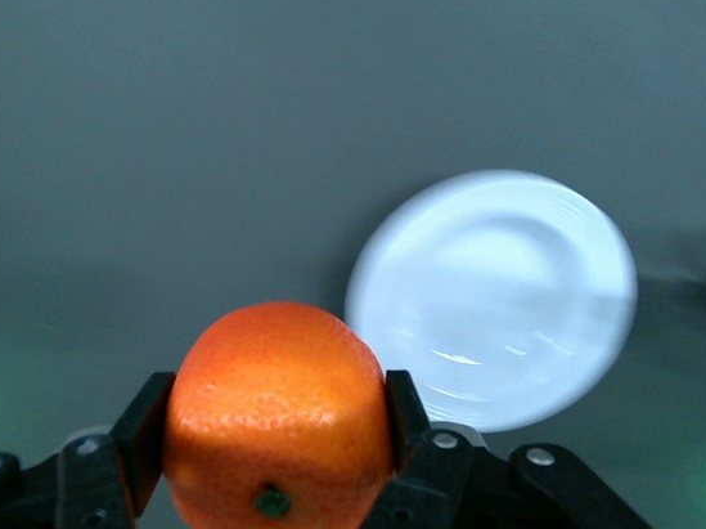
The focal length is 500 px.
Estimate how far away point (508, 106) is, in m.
0.373
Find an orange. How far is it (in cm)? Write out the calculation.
Pixel: (279, 408)
Endpoints: (167, 415), (387, 415)
Apparent size = 387 − 167 = 220 px
Actual size ≈ 6.0 cm
Distance = focal length × actual size / apparent size = 500 × 6.0 / 220 = 13.6 cm
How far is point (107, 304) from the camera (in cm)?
40.0
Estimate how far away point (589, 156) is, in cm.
38.8
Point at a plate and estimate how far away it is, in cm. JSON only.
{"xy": [493, 297], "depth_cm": 40.6}
